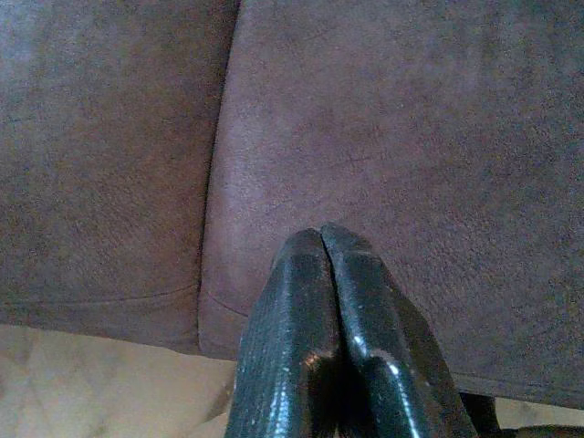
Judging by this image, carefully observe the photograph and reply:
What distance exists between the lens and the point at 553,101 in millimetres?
223

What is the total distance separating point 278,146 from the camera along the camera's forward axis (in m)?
0.248

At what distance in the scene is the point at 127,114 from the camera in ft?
0.829

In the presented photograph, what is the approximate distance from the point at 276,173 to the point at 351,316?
19.0 cm

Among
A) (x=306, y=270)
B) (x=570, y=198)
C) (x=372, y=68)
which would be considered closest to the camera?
(x=306, y=270)

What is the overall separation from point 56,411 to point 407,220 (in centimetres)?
73.1

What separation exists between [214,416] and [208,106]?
57.3 centimetres

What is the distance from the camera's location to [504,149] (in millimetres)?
221

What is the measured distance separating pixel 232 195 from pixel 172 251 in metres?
0.057

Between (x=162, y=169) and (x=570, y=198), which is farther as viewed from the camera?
(x=162, y=169)

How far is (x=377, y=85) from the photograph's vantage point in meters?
0.242

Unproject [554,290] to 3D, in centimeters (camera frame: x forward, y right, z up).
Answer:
(21.2, 15.2, -4.2)

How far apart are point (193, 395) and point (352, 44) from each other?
2.046 ft

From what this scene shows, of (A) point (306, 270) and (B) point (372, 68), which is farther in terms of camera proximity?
(B) point (372, 68)

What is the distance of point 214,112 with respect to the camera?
0.859 feet

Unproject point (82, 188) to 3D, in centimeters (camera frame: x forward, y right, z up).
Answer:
(24.9, -14.0, 1.9)

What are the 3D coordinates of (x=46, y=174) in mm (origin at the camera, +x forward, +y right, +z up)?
(248, -163, 28)

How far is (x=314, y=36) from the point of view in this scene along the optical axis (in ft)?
0.849

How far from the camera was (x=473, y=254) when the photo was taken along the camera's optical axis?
0.218 meters

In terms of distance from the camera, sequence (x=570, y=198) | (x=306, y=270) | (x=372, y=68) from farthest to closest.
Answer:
(x=372, y=68), (x=570, y=198), (x=306, y=270)

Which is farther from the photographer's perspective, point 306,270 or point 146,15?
point 146,15

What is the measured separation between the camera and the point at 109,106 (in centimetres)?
25.2

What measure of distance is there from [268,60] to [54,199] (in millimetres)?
174
